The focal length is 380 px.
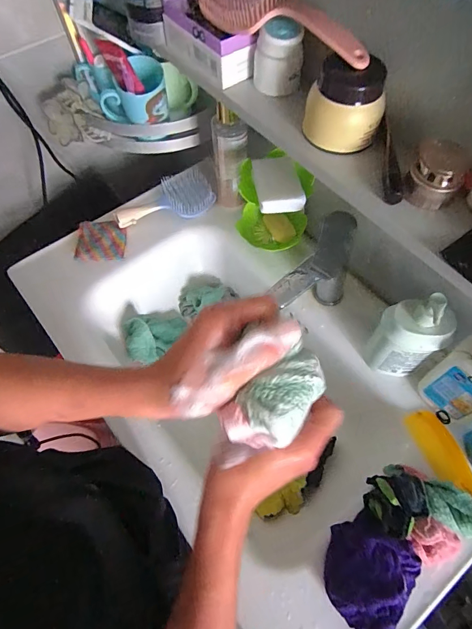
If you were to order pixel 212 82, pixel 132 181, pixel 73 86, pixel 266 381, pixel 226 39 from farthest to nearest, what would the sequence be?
pixel 132 181 → pixel 73 86 → pixel 212 82 → pixel 226 39 → pixel 266 381

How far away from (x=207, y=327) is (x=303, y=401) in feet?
0.278

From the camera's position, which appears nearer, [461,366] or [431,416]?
[461,366]

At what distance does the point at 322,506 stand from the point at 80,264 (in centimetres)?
56.7

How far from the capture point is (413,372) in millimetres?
561

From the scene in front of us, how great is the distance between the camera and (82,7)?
0.619 m

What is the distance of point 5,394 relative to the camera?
29.0 centimetres

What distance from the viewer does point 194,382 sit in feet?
0.857

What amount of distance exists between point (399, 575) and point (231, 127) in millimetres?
640

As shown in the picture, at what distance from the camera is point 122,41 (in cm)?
63.8

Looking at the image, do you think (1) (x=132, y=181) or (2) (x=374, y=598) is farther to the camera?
(1) (x=132, y=181)

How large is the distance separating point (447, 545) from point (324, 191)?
52.0 centimetres

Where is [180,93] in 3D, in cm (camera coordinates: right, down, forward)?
(-9.8, -38.4, 69.7)

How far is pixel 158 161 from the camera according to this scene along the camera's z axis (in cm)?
87.2

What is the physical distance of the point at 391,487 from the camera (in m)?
0.436

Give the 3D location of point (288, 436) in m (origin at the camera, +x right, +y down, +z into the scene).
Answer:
(0.037, 0.085, 0.256)

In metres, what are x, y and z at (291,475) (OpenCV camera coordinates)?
(0.046, 0.133, 0.301)

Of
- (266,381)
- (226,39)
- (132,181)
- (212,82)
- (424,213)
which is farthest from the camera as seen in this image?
(132,181)

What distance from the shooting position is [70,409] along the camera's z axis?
0.290 m

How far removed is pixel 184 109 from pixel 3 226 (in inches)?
17.48

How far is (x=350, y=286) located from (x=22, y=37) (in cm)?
67.5

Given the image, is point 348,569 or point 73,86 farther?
point 73,86

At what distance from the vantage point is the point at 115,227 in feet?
2.342
